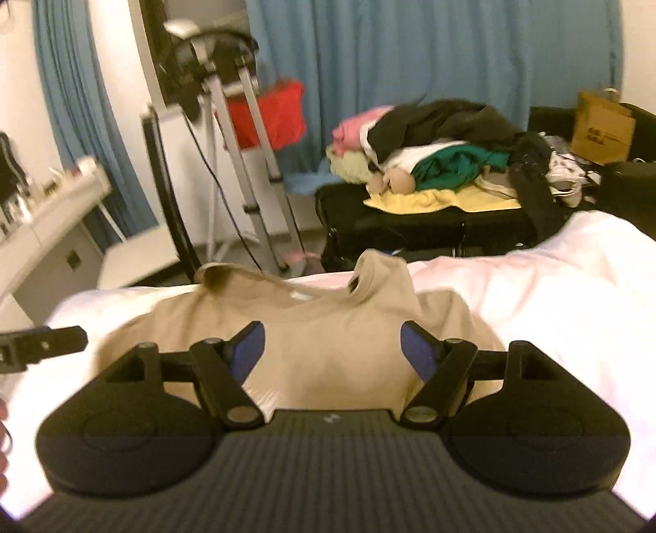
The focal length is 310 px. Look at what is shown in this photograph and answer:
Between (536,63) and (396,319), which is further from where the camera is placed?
(536,63)

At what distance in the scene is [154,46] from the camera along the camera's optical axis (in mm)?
1073

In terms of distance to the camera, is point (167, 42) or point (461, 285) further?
point (167, 42)

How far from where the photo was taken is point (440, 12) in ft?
2.706

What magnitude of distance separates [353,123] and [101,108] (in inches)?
50.82

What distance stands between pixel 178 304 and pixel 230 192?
1204mm

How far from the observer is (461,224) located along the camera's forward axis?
76.4 centimetres

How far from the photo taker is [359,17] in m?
0.891

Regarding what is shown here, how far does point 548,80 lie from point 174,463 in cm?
151.9

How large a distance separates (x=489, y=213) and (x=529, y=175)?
190mm

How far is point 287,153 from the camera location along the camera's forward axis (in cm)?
115.8

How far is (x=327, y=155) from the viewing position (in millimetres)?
1103

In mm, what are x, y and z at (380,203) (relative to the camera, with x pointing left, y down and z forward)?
(-135, -147, 853)

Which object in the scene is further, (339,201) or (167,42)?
(167,42)

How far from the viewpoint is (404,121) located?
79.1cm

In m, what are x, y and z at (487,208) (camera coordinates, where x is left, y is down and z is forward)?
(-0.433, -0.133, 0.774)

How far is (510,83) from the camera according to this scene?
3.080ft

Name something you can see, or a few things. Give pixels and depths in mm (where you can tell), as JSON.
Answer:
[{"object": "beige T-shirt", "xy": [328, 340], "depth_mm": 297}, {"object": "white bed", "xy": [553, 287], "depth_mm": 289}, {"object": "brown paper bag", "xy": [602, 127]}, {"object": "black suitcase", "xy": [410, 221], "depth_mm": 783}, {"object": "red cloth", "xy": [270, 110], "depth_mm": 833}]
